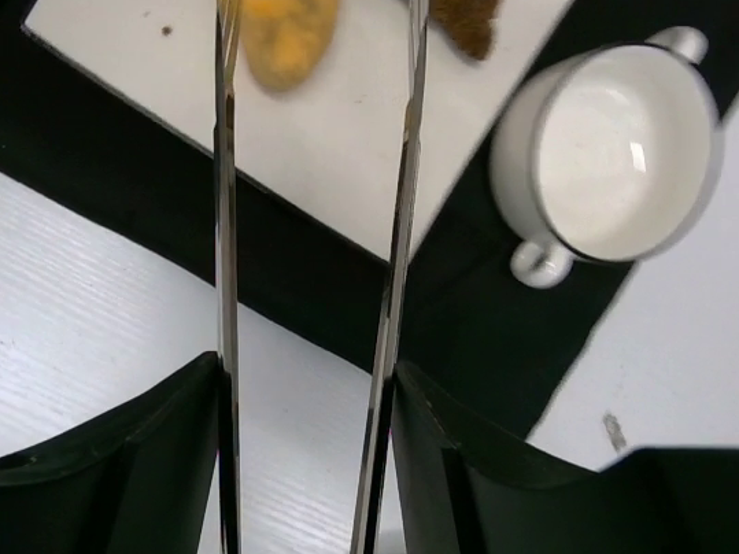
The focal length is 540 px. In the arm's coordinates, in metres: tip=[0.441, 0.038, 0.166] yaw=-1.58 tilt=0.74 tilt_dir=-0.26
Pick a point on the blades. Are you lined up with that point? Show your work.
Blades: at (226, 235)
Going straight down, the gripper lands at: (257, 294)
Error right in the picture ≈ -0.015 m
Error up in the picture ≈ 0.031 m
Picture right, in the arm's axes = (cos(yaw), sin(yaw)) = (cos(-1.58), sin(-1.58)) = (-0.009, -1.000)
Picture up, in the arm's axes = (-sin(yaw), cos(yaw)) = (1.000, -0.009)
Move = error right × picture right + error up × picture up = -0.015 × (-0.009, -1.000) + 0.031 × (1.000, -0.009) = (0.031, 0.015) m
Target = tip + move = (0.441, 0.038) + (0.031, 0.015) = (0.472, 0.053) m
Length of the move = √(0.031² + 0.015²) = 0.034 m
Lined up (within 0.02 m)? 0.034 ≥ 0.02, so no
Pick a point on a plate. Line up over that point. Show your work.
Plate: at (436, 126)
Going straight down, the gripper lands at: (257, 294)
Error right in the picture ≈ 0.093 m
Error up in the picture ≈ 0.088 m
Picture right, in the arm's axes = (cos(yaw), sin(yaw)) = (cos(-1.58), sin(-1.58)) = (-0.009, -1.000)
Picture up, in the arm's axes = (-sin(yaw), cos(yaw)) = (1.000, -0.009)
Move = error right × picture right + error up × picture up = 0.093 × (-0.009, -1.000) + 0.088 × (1.000, -0.009) = (0.087, -0.094) m
Target = tip + move = (0.441, 0.038) + (0.087, -0.094) = (0.528, -0.056) m
Length of the move = √(0.087² + (-0.094)²) = 0.128 m
Lined up before the move (within 0.02 m)? 0.128 ≥ 0.02, so no
